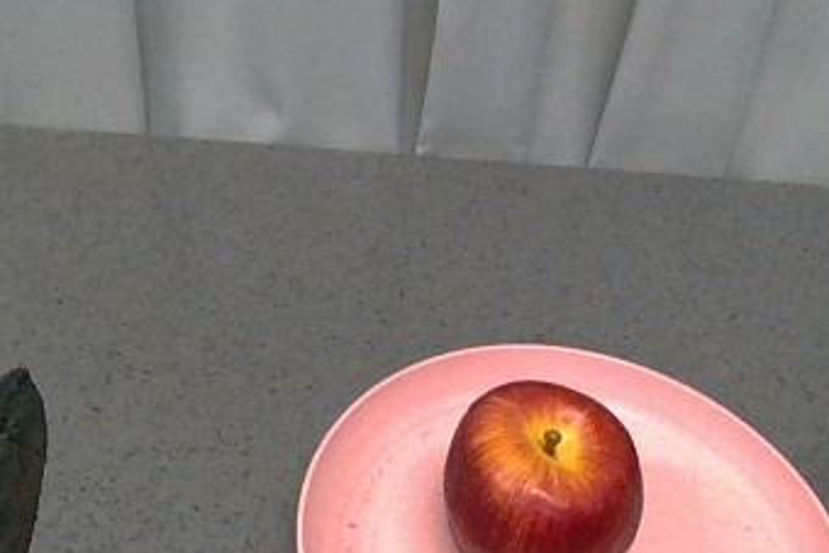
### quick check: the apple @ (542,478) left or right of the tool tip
Going by the photo, right.

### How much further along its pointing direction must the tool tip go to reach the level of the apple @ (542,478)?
188 mm along the approach axis.

